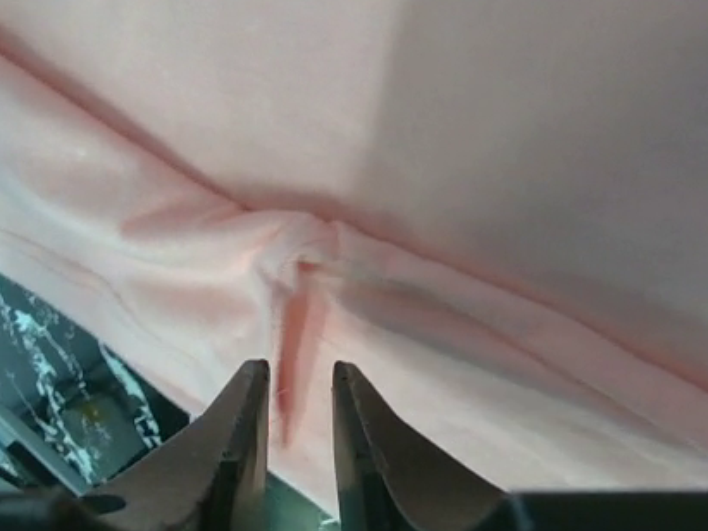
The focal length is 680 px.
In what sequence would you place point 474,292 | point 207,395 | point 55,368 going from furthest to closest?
point 55,368
point 207,395
point 474,292

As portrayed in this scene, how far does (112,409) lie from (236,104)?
0.721 feet

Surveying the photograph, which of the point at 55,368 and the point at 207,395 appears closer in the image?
the point at 207,395

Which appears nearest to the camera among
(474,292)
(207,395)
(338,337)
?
(474,292)

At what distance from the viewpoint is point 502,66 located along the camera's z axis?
107mm

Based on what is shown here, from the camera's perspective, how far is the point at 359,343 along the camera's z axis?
0.155m

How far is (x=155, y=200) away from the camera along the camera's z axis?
0.559 feet

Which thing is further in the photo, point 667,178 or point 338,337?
point 338,337

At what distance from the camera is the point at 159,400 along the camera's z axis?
0.900 feet

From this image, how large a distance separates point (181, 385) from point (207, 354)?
0.032 m

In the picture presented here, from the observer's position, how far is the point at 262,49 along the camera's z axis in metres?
0.135

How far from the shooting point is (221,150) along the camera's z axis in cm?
16.0

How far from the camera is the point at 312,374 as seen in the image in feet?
0.571

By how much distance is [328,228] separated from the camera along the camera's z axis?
14.6 centimetres

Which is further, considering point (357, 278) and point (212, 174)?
point (212, 174)

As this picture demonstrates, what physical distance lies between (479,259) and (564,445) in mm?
41

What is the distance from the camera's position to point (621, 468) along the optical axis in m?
0.129

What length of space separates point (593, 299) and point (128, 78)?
121 mm

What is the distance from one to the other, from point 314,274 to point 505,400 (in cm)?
4.8

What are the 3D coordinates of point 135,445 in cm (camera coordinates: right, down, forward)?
(-10.9, 9.0, 32.6)

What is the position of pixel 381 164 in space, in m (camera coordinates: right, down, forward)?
(0.005, -0.019, 0.132)

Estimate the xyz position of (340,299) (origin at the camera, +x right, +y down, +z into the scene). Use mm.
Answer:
(-3, 7, 149)

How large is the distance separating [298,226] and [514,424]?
2.42 inches
